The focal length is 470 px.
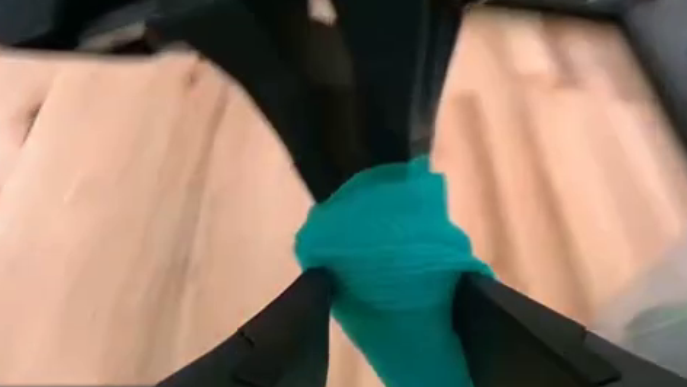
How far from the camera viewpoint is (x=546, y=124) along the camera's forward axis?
417 mm

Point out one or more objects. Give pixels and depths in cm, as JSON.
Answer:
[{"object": "wad", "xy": [389, 328], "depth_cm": 10.4}]

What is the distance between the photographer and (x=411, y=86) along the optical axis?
9.6cm

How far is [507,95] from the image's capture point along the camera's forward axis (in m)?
0.433

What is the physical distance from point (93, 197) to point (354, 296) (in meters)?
0.268

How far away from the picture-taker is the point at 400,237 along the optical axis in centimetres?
9.8

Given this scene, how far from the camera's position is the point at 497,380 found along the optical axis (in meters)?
0.084

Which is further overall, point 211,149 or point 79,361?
point 211,149

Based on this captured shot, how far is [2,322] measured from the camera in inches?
10.06

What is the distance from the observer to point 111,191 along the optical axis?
0.316 meters

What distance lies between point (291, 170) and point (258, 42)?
0.252 meters

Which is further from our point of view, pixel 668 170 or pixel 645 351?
pixel 668 170

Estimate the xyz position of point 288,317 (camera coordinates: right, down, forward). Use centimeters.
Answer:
(-0.9, 2.1, 7.7)

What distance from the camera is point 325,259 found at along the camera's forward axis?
102mm

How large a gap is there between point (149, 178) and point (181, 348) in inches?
4.95

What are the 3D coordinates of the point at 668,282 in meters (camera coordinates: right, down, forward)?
(0.178, 0.049, 0.250)

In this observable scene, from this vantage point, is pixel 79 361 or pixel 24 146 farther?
pixel 24 146

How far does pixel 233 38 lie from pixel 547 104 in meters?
0.400
